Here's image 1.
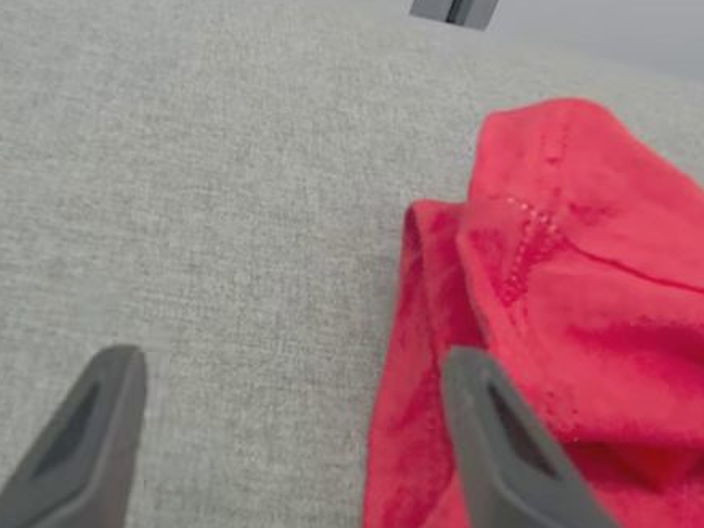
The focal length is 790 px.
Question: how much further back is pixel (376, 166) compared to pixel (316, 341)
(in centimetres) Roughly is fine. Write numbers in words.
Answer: Five centimetres.

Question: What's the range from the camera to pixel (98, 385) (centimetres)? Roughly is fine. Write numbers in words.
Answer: Nine centimetres.

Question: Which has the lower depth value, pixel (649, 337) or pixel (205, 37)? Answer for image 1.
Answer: Pixel (649, 337).

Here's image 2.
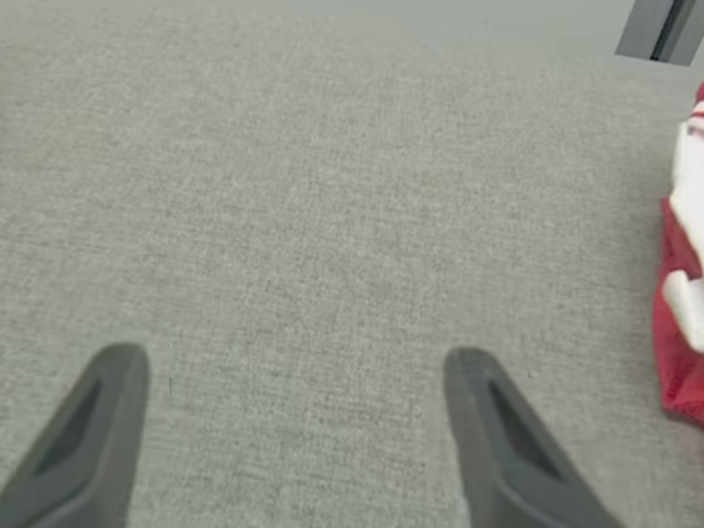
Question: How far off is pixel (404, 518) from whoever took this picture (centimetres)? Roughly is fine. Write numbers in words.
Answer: Sixteen centimetres.

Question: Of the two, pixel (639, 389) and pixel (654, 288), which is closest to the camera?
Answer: Pixel (639, 389).

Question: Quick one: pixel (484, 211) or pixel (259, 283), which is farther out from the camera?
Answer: Pixel (484, 211).

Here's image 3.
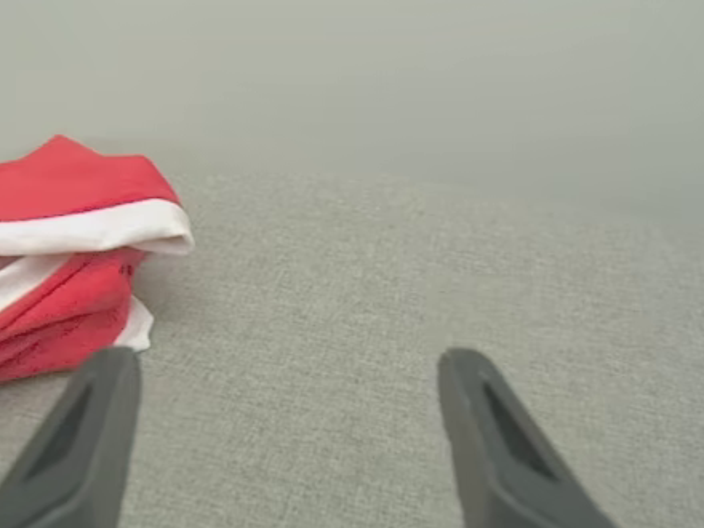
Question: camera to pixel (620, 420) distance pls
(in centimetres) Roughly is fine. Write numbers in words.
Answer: Twenty-seven centimetres.

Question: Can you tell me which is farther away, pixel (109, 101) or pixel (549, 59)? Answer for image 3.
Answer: Pixel (109, 101).

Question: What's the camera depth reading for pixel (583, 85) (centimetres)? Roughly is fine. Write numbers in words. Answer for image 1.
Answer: Thirty centimetres.

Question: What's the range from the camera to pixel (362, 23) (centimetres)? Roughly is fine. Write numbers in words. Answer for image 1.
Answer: Twenty-nine centimetres.

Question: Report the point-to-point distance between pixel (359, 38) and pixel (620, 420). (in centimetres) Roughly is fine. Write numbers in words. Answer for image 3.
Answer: Fifty-one centimetres.

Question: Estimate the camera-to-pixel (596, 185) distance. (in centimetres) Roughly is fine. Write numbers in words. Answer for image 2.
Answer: Twenty-seven centimetres.

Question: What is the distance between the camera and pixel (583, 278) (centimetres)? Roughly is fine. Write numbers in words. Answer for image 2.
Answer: Twenty-three centimetres.

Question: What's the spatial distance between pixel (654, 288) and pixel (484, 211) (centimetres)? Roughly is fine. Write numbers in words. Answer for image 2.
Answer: Five centimetres.

